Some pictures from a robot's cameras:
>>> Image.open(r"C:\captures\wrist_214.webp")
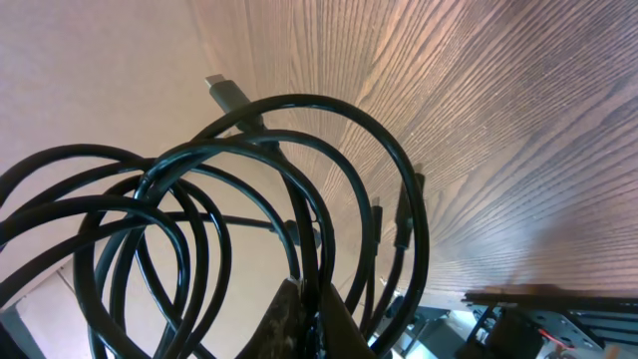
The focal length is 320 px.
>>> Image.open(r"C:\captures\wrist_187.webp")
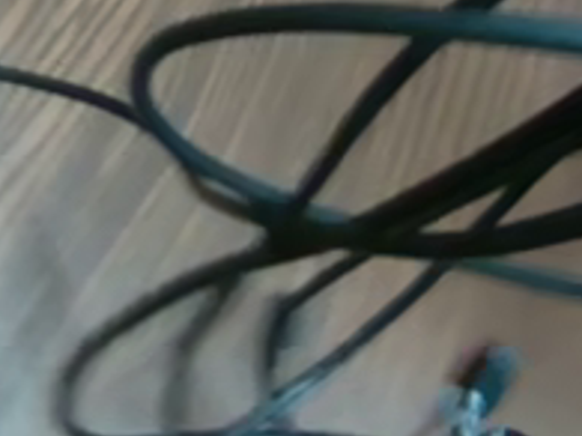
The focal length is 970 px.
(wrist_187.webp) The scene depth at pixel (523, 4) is 519mm.
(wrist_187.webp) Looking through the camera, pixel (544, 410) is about 470mm away.
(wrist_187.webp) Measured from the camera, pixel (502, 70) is 503mm away.
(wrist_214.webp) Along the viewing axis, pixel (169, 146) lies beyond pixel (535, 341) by 409mm.
